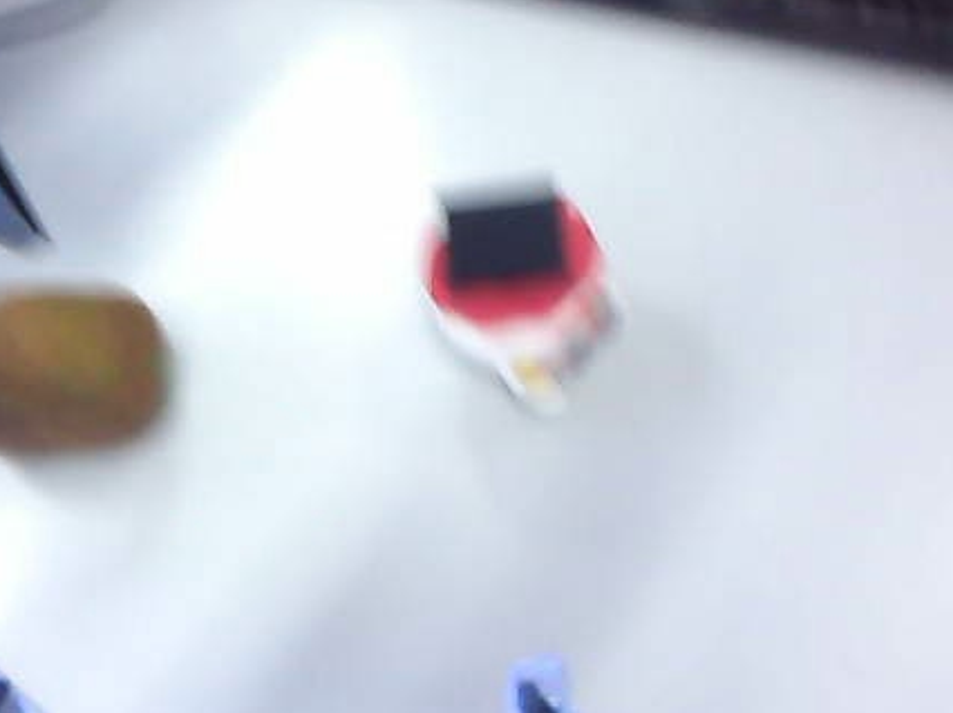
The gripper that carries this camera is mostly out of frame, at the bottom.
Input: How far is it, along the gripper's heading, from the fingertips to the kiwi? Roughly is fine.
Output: 0.18 m
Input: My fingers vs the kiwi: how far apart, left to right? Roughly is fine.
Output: Left: 0.09 m
